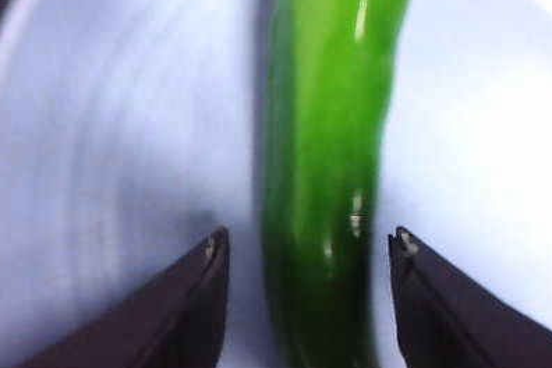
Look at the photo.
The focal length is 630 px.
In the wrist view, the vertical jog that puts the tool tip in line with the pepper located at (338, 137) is 2 cm up.
